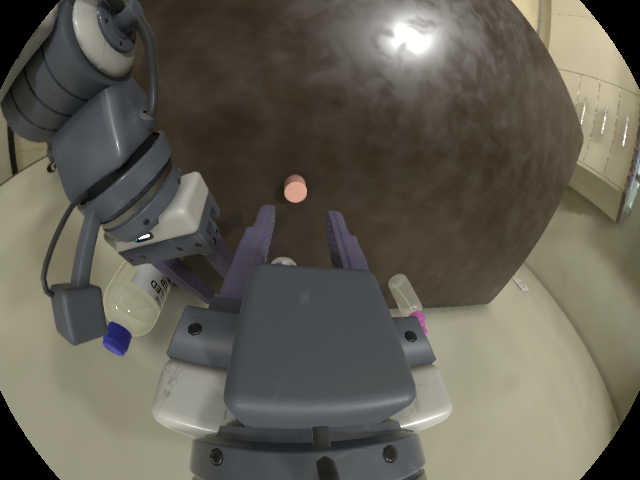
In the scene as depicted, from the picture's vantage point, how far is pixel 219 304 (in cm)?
7.0

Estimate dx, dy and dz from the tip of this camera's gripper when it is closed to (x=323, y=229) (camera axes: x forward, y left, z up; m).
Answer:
(0.092, -0.019, -0.005)

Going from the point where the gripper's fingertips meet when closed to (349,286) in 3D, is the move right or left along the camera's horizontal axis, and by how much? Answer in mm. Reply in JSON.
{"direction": "right", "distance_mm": 22}

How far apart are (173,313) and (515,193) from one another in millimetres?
610

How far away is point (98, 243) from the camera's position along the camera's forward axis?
0.27 metres

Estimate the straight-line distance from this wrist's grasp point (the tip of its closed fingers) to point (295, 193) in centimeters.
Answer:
4.6

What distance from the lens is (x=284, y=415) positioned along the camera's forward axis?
23 mm

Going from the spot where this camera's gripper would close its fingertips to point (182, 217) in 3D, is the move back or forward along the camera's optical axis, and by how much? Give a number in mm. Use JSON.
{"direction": "back", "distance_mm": 69}

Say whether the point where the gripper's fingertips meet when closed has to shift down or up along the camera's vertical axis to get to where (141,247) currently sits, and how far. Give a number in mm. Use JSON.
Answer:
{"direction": "down", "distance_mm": 23}

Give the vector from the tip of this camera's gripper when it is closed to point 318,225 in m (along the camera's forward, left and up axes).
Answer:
(0.087, -0.013, -0.001)

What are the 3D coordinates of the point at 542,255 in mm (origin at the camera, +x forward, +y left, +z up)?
(1000, -1724, -120)

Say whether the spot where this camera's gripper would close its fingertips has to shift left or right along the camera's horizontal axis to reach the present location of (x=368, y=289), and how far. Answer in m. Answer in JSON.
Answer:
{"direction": "right", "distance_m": 0.026}

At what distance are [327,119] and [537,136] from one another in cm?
38.4

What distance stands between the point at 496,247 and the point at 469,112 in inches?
11.97

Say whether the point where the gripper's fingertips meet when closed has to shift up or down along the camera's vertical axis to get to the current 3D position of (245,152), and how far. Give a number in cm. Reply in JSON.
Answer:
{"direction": "up", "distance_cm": 6.9}

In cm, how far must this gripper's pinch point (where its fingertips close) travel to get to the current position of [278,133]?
9.0

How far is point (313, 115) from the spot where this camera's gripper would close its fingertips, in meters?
0.10

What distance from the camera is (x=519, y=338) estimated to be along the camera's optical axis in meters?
0.42

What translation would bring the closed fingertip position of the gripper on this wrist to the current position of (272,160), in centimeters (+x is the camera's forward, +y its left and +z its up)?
(3.4, 3.3, 6.2)

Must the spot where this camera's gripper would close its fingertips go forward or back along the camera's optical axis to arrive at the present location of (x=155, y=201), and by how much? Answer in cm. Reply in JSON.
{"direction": "back", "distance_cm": 8.0}
